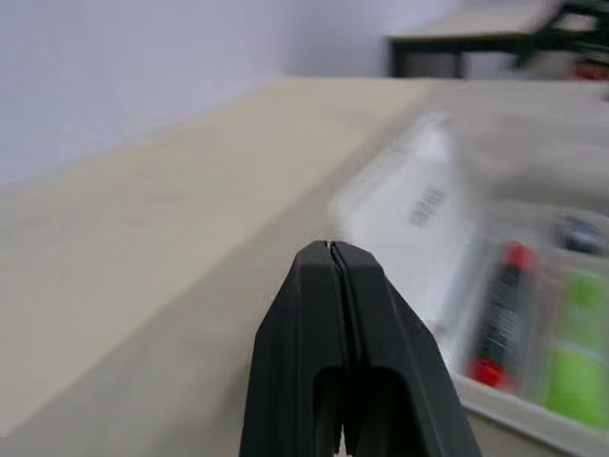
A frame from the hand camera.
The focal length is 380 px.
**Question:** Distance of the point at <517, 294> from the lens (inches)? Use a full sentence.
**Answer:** The point at <517, 294> appears at a camera distance of 9 inches.

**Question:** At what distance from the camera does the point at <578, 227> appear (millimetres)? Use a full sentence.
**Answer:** In camera coordinates, the point at <578, 227> has a depth of 276 millimetres.

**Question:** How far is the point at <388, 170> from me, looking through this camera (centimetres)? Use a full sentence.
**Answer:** Along the camera's viewing axis, the point at <388, 170> is 22 centimetres out.

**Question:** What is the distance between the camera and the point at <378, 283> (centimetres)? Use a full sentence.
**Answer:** Looking through the camera, the point at <378, 283> is about 7 centimetres away.

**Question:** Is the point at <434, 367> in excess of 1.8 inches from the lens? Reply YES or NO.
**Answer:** YES.

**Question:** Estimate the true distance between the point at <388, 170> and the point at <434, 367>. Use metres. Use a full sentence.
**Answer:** The distance of the point at <388, 170> from the point at <434, 367> is about 0.17 metres.

